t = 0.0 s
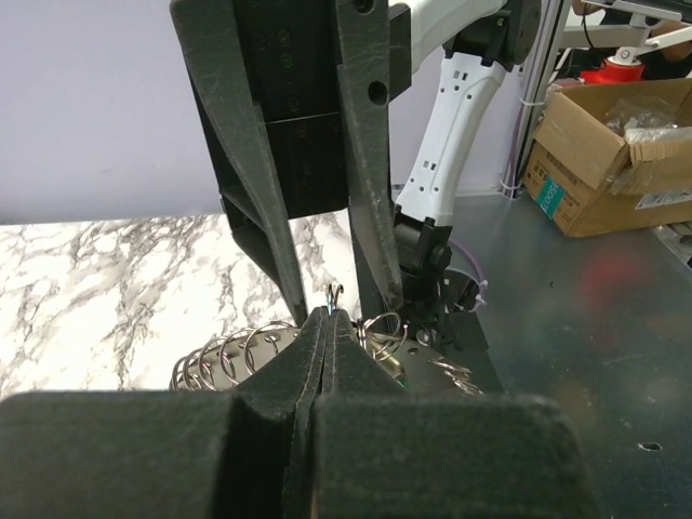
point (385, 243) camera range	15 cm
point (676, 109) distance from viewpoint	76 cm
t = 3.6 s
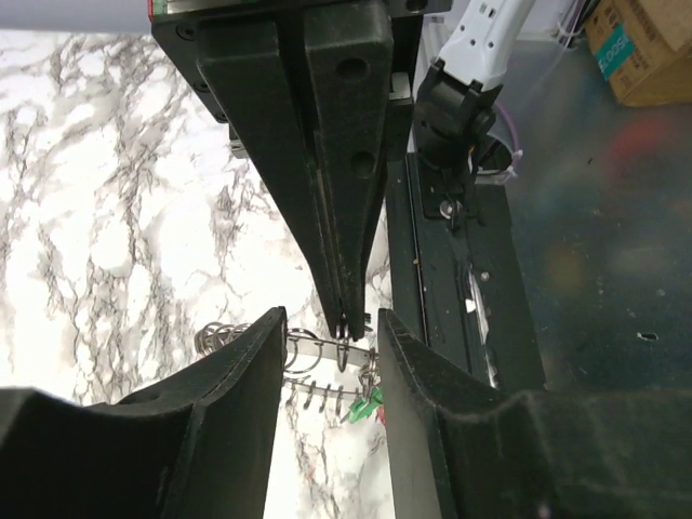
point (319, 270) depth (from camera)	16 cm
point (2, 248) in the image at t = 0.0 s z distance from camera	73 cm
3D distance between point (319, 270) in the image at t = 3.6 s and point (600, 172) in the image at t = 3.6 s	58 cm
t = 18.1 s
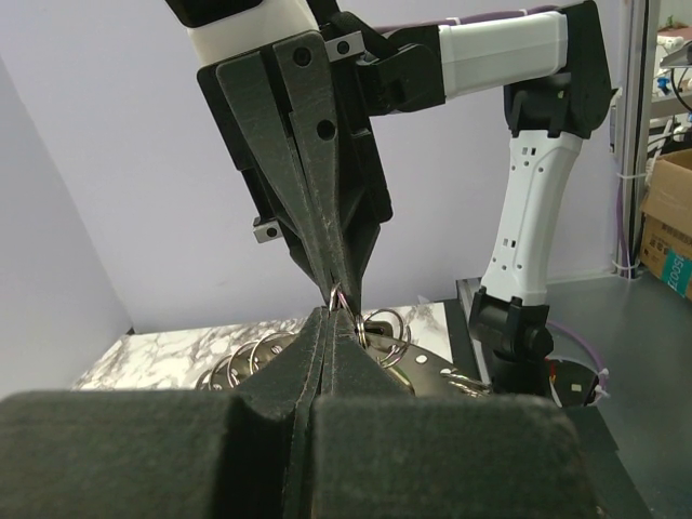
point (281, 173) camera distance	18 cm
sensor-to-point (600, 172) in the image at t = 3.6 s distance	59 cm
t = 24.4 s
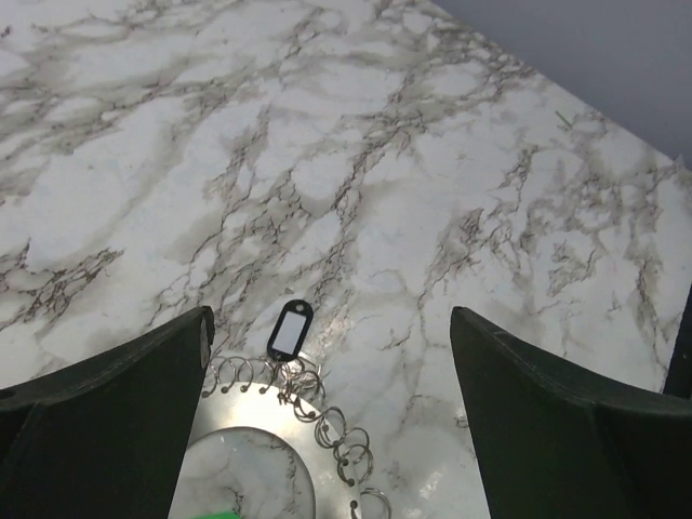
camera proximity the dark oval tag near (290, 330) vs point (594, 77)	the dark oval tag near (290, 330)
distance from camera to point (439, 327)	32 cm
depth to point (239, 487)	23 cm
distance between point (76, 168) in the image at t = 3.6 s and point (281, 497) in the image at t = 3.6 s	48 cm
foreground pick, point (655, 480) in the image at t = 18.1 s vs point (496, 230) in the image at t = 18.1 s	point (655, 480) in the image at t = 18.1 s
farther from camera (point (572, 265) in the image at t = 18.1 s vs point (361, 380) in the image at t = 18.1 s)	point (572, 265) in the image at t = 18.1 s
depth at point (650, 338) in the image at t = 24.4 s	37 cm
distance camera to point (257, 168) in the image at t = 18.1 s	20 cm
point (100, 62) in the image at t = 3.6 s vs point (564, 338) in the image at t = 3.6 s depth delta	16 cm
